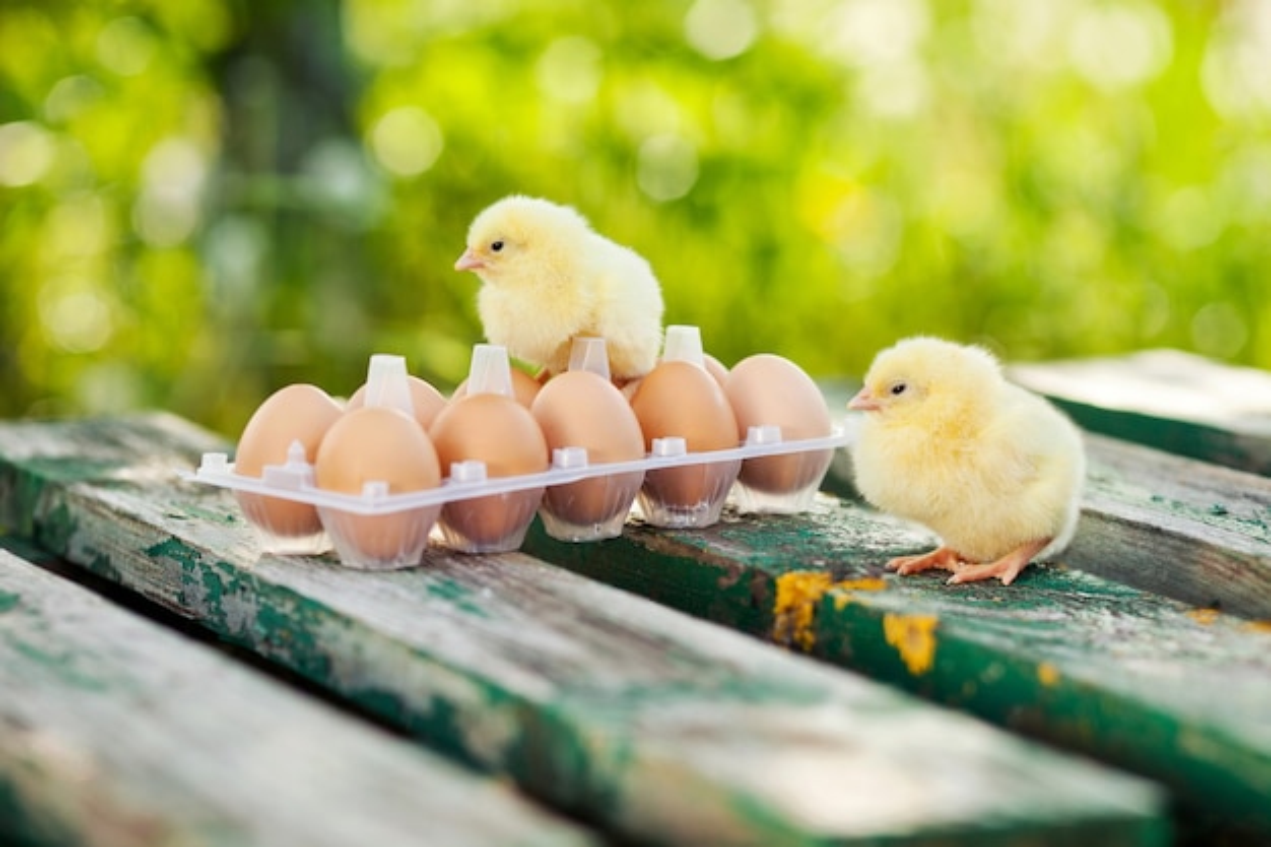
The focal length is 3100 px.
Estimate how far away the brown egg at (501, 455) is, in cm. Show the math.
Edges: (489, 393), (489, 553)
Real size ≈ 5.6 cm
Apparent size = 553 − 393 = 160 px
Distance = focal length × real size ÷ apparent size = 3100 × 5.6 ÷ 160 = 108.5 cm
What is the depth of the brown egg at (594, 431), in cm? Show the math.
Edges: (580, 370), (594, 541)
Real size ≈ 6.2 cm
Apparent size = √((594 − 580)² + (541 − 370)²) = 172 px
Distance = focal length × real size ÷ apparent size = 3100 × 6.2 ÷ 172 = 111.7 cm
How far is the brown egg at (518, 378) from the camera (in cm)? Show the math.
Edges: (461, 382), (538, 391)
Real size ≈ 3.0 cm
Apparent size = √((538 − 461)² + (391 − 382)²) = 78 px
Distance = focal length × real size ÷ apparent size = 3100 × 3.0 ÷ 78 = 119.2 cm
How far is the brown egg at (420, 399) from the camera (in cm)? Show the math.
Edges: (359, 386), (443, 409)
Real size ≈ 3.2 cm
Apparent size = √((443 − 359)² + (409 − 386)²) = 87 px
Distance = focal length × real size ÷ apparent size = 3100 × 3.2 ÷ 87 = 114.0 cm
